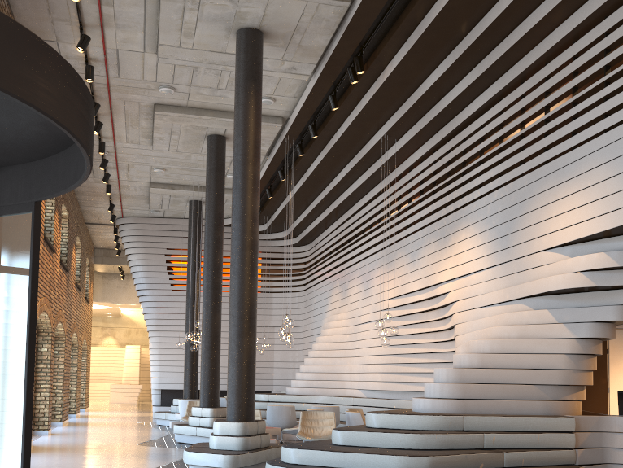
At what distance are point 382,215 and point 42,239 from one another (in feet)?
21.9

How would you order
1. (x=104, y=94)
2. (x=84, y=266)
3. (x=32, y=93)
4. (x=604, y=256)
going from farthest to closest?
(x=84, y=266) → (x=104, y=94) → (x=604, y=256) → (x=32, y=93)

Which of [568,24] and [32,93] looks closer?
[32,93]

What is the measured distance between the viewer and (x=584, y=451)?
25.6 feet

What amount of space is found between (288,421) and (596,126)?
827cm

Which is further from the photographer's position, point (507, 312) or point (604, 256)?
point (507, 312)

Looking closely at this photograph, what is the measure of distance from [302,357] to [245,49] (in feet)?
41.5

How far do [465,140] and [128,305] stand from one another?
86.4ft

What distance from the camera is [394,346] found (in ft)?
45.8

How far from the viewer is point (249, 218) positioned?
31.7 feet

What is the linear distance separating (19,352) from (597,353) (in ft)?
20.7

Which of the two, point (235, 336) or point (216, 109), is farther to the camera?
point (216, 109)

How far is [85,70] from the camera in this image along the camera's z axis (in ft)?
37.7

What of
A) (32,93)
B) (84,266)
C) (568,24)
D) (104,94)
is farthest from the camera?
(84,266)

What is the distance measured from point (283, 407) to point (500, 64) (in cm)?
744

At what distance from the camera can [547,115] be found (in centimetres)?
897

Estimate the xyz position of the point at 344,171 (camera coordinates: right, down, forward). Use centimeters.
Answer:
(70, -130, 1548)

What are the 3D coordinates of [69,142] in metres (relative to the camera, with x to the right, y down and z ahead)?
(-1.52, -0.56, 4.62)

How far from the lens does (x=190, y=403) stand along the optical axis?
611 inches

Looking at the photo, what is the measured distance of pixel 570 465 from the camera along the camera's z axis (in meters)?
7.71

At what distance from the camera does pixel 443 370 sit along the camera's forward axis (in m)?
8.34

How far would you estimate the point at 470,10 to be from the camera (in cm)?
915

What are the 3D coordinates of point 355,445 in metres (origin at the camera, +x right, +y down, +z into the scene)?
(0.47, 2.27, 7.50)
